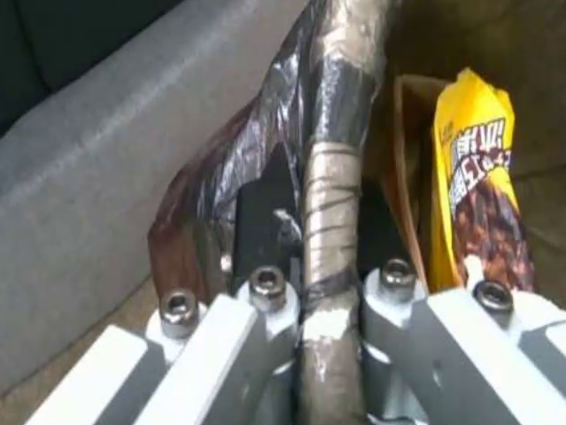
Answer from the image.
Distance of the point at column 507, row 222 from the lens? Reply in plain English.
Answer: Its depth is about 8.5 inches.
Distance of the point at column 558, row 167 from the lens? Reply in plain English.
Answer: Its depth is about 9.7 inches.
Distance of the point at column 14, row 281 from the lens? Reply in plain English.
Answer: Its depth is about 11.2 inches.
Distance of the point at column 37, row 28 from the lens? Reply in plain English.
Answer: Its depth is about 9.9 inches.
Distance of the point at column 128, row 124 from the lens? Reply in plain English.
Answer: Its depth is about 11.5 inches.
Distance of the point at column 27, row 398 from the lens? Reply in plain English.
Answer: Its depth is about 14.2 inches.
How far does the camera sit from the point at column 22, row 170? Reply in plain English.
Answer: Approximately 9.8 inches.
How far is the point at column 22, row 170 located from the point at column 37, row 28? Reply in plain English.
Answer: Best guess: 2.7 inches.
